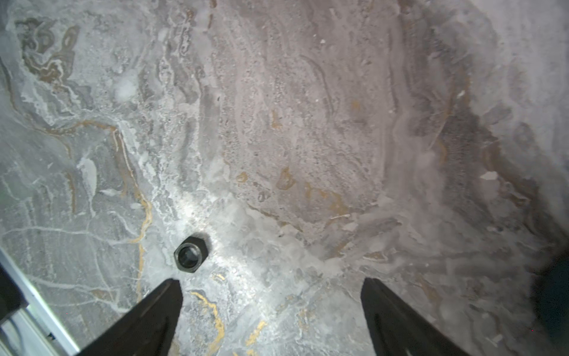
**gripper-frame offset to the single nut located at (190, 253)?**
Left by 6.1 cm / down by 2.4 cm / forward by 4.3 cm.

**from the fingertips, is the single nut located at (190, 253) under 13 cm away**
Yes.

